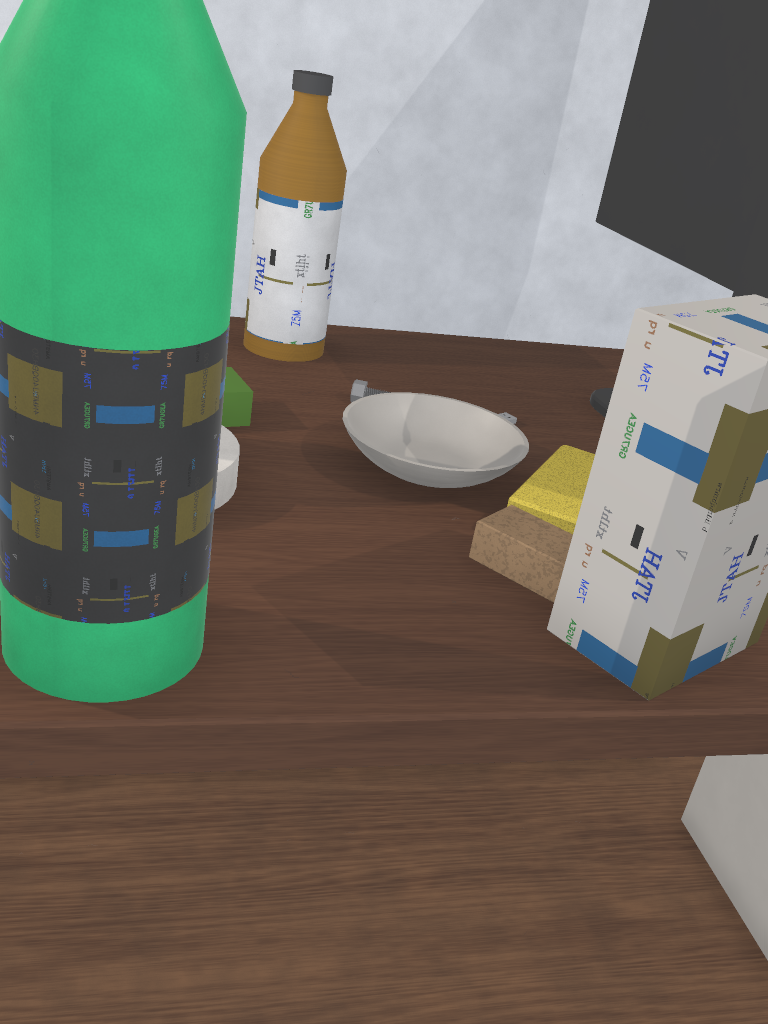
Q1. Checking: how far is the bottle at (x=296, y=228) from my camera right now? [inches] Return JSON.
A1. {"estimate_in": 29.9}

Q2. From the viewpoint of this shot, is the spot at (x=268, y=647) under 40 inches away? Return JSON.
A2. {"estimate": true}

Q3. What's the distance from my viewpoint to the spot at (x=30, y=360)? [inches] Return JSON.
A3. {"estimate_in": 13.7}

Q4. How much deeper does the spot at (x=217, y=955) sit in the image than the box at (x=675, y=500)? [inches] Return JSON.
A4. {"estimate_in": 25.3}

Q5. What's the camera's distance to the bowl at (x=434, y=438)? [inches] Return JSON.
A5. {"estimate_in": 27.6}

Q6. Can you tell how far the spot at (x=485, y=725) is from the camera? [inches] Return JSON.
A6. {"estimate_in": 17.6}

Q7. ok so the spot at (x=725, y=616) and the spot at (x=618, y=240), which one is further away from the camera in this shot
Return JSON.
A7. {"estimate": "spot at (x=618, y=240)"}

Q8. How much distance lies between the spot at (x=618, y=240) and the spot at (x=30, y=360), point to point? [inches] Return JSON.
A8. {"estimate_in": 33.8}

